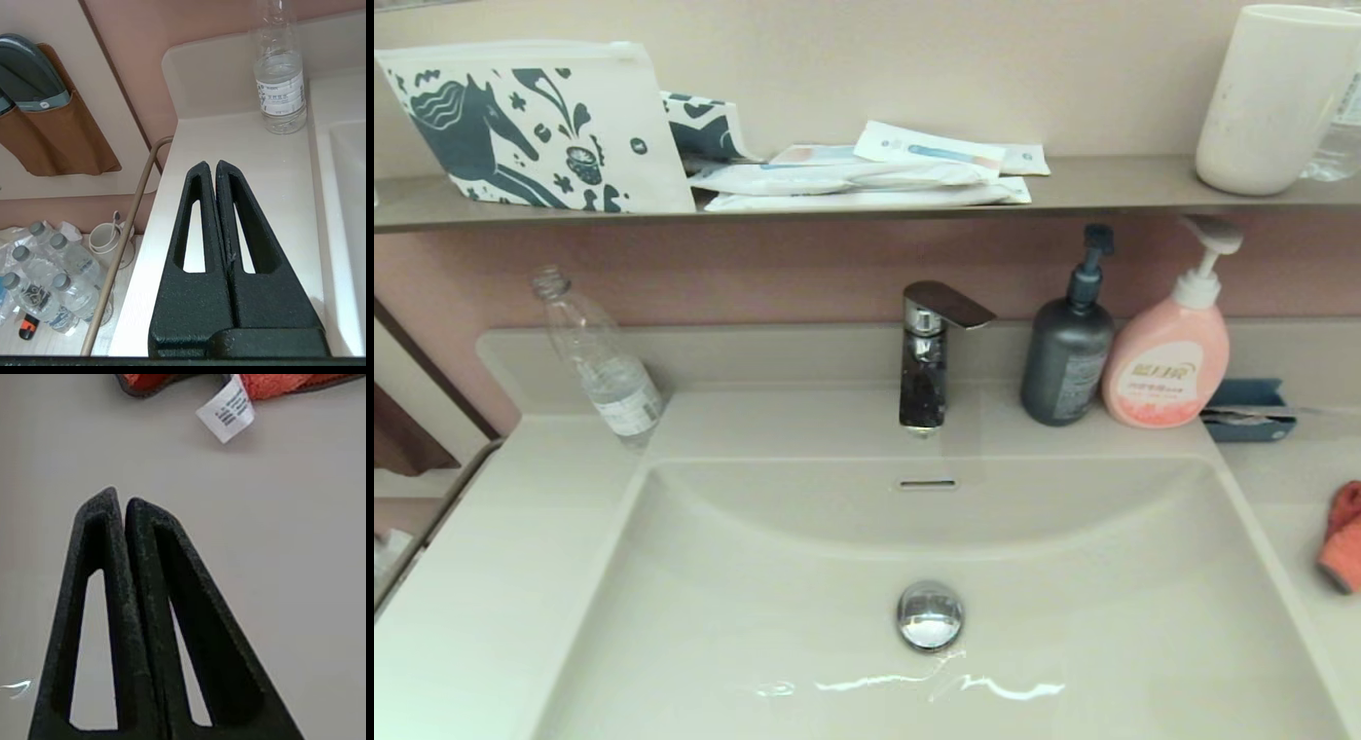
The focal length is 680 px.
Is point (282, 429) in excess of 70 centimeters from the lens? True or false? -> false
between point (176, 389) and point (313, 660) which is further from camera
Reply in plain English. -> Point (176, 389) is further away.
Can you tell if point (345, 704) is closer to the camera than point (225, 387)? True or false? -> true
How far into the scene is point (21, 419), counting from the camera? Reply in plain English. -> Estimated at 31.3 centimeters.
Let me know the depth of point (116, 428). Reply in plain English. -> It's about 31.5 centimeters away.
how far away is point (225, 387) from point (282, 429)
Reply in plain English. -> Estimated: 3.4 centimeters.
